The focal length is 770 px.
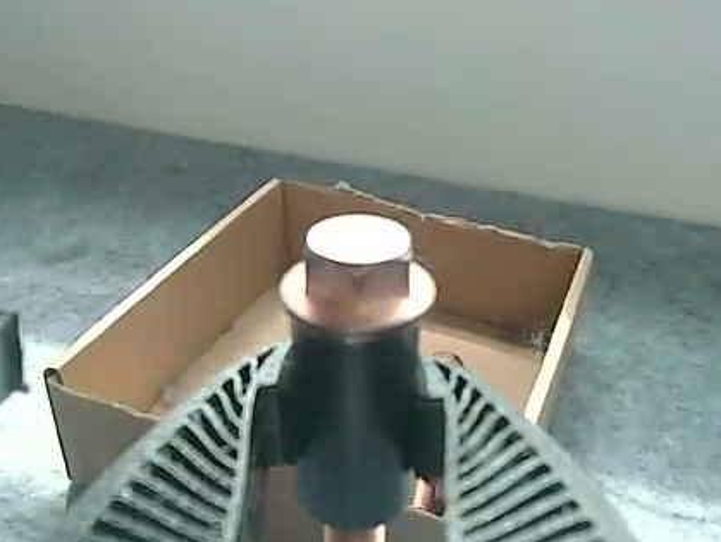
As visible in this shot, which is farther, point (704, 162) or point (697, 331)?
point (704, 162)

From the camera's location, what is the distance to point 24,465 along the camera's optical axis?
292 millimetres

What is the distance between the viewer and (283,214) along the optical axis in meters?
0.38

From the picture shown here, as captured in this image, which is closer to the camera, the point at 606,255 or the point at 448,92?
the point at 606,255

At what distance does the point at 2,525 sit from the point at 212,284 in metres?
0.12

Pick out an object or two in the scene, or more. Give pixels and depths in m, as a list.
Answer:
- dark sleeve (350, 451): 0.113 m
- copper bolt (358, 272): 0.103 m

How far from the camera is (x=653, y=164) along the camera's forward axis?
1.431 feet

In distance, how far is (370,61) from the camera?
1.509 ft

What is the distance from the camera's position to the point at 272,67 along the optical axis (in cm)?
48.4

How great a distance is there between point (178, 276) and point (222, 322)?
0.153ft

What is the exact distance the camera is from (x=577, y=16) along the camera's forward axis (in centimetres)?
40.5

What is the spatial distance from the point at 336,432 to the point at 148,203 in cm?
36.9

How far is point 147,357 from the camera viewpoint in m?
0.30

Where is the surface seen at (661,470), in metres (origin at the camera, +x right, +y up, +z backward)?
(0.112, -0.074, -0.291)

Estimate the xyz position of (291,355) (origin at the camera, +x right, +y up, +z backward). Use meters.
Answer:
(-0.010, -0.012, -0.113)

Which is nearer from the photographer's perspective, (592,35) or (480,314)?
(480,314)

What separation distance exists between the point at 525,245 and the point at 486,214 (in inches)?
4.71

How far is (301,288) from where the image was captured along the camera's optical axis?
0.366 ft
